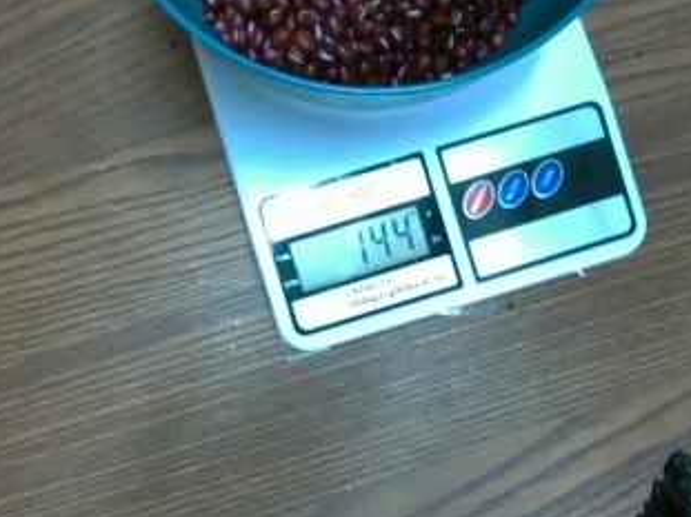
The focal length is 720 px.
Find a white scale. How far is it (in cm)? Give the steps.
Location: (429, 205)
Opposite edges: (243, 202), (607, 93)
Size in pixels = √((607 − 243)² + (202 − 93)²) = 380 px
Actual size ≈ 15.1 cm
Depth = focal length × actual size / size in pixels = 720 × 15.1 / 380 = 28.6 cm
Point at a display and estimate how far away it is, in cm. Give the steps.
Location: (376, 242)
Opposite edges: (296, 269), (423, 229)
Size in pixels = √((423 − 296)² + (269 − 229)²) = 133 px
Actual size ≈ 5.2 cm
Depth = focal length × actual size / size in pixels = 720 × 5.2 / 133 = 28.2 cm
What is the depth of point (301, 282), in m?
0.282
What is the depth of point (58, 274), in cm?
30.0
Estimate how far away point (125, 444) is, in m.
0.291
